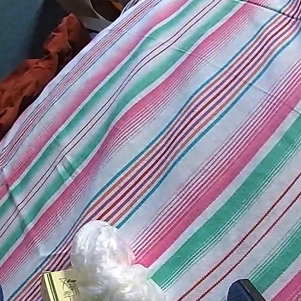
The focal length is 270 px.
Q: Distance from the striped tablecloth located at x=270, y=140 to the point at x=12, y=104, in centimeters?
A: 40.1 cm or so.
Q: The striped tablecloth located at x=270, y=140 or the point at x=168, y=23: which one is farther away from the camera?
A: The point at x=168, y=23 is the more distant one.
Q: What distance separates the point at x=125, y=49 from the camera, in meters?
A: I'd estimate 0.296 m.
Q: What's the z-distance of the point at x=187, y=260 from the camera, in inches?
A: It's 6.2 in away.
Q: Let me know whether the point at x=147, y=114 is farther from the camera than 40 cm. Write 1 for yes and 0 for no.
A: 0
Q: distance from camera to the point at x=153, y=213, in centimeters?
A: It's 18.4 cm away.
